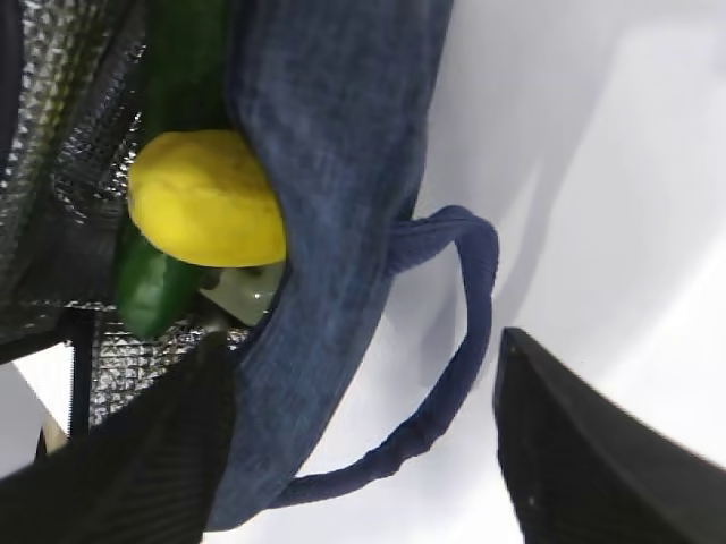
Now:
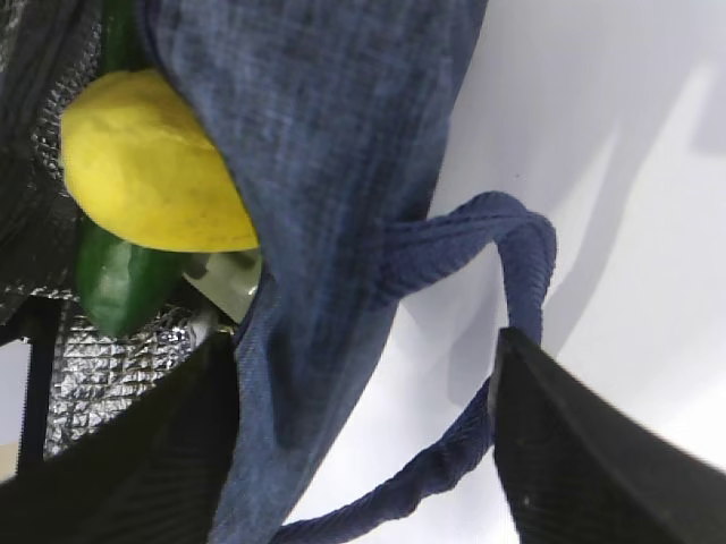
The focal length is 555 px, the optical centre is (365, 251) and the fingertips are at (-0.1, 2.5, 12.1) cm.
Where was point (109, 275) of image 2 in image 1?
[146, 283]
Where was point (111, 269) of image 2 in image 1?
[148, 278]
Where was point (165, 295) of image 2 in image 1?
[186, 302]
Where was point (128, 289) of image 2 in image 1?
[161, 294]
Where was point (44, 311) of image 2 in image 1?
[80, 319]
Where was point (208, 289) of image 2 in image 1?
[219, 298]
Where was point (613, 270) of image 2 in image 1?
[543, 268]
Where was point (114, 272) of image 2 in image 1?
[150, 280]
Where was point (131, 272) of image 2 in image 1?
[165, 280]
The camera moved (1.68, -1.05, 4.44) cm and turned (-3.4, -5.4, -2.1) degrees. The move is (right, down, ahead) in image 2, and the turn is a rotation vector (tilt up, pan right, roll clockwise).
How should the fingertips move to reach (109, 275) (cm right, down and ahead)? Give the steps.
Same point in image 1: (146, 283)
Lens distortion: small
With the camera's turn undone = (146, 283) rotated by (3.4, 5.4, 2.1) degrees = (204, 243)
Shift in x = 204 - 109 = 95 px
Pixels from centre = 204 - 365 = -161 px
Depth = (focal length * move right - pixels from centre * move ahead) / shift = (555 * 1.68 - (-161) * 4.44) / 95 = (932.4 - (-714.84)) / 95 = 1647.24 / 95 = 17.3 cm
Right of the camera = (x - centre x) * depth / focal length = (109 - 365) * 17.3 / 555 = -8.0 cm
Down from the camera = (y - centre y) * depth / focal length = (275 - 251) * 17.3 / 555 = 0.7 cm
From the fingertips = (right, down, depth) - fingertips = (-8.0, 0.7, 17.3) - (-0.1, 2.5, 12.1) = (-7.9, -1.8, 5.2) cm
Would the fingertips close on that exact spot? no
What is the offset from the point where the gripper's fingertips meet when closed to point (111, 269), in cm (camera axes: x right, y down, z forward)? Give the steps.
Same point in image 1: (148, 278)
Lens distortion: small
With the camera's turn undone = (148, 278) rotated by (3.4, 5.4, 2.1) degrees = (206, 238)
Shift in x = 206 - 111 = 95 px
Pixels from centre = 206 - 365 = -159 px
Depth = (focal length * move right - pixels from centre * move ahead) / shift = (555 * 1.68 - (-159) * 4.44) / 95 = (932.4 - (-705.96)) / 95 = 1638.36 / 95 = 17.2 cm
Right of the camera = (x - centre x) * depth / focal length = (111 - 365) * 17.2 / 555 = -7.9 cm
Down from the camera = (y - centre y) * depth / focal length = (269 - 251) * 17.2 / 555 = 0.6 cm
From the fingertips = (right, down, depth) - fingertips = (-7.9, 0.6, 17.2) - (-0.1, 2.5, 12.1) = (-7.8, -1.9, 5.1) cm
Would the fingertips close on that exact spot? no
